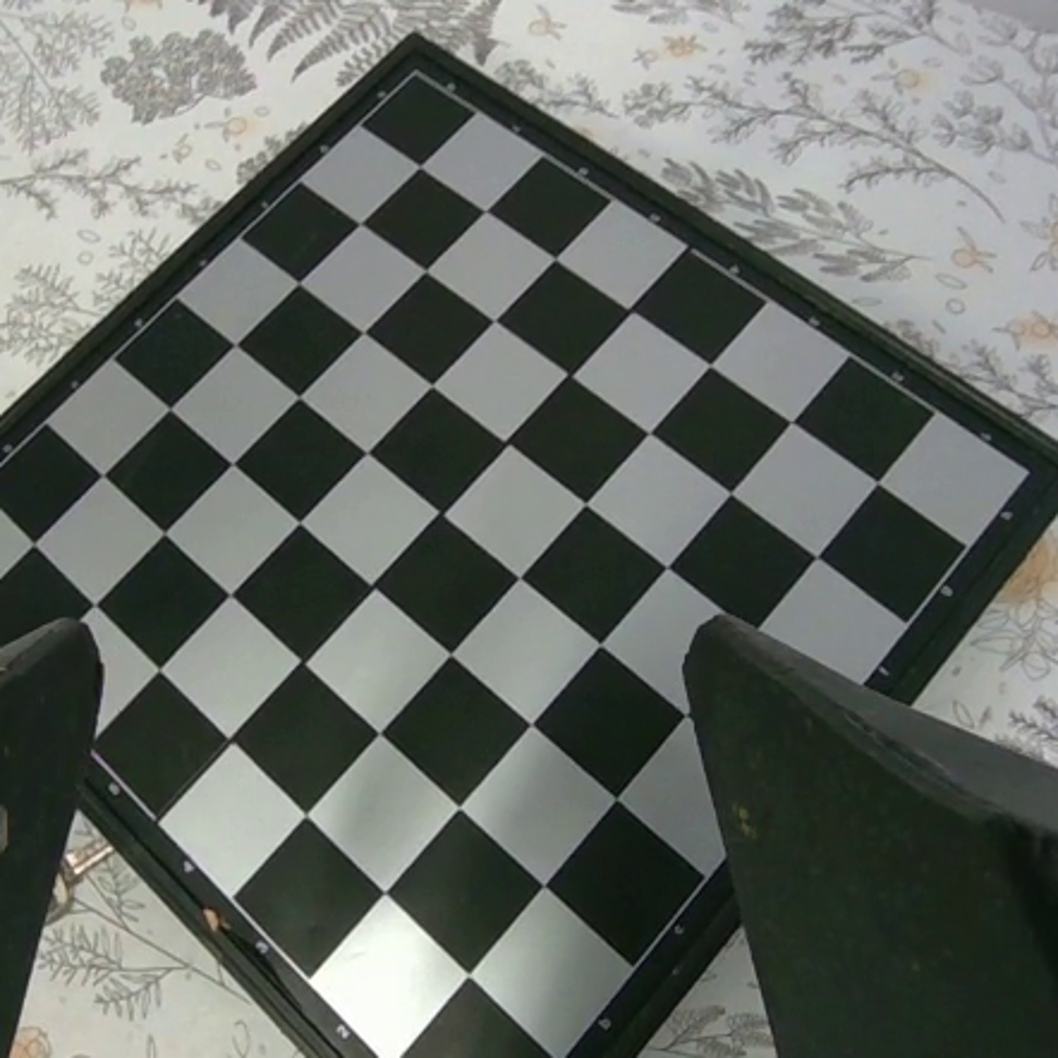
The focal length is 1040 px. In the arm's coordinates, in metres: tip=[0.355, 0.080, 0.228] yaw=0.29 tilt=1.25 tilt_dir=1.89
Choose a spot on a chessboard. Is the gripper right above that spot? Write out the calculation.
Chessboard: pixel (467, 429)
Where the gripper would land: (467, 793)
Error right in the image: about 0.005 m
Error up in the image: about 0.128 m
Image right, in the arm's axes = (cos(yaw), sin(yaw)) = (cos(0.29), sin(0.29)) = (0.958, 0.286)
Image up, in the arm's axes = (-sin(yaw), cos(yaw)) = (-0.286, 0.958)
Move = error right * image right + error up * image up = 0.005 * (0.958, 0.286) + 0.128 * (-0.286, 0.958) = (-0.032, 0.124) m
New position = tip + move = (0.355, 0.080) + (-0.032, 0.124) = (0.323, 0.204) m
Length of the move = sqrt((-0.032)^2 + 0.124^2) = 0.128 m
Lined up (within 0.02 m)? 0.128 >= 0.02, so no
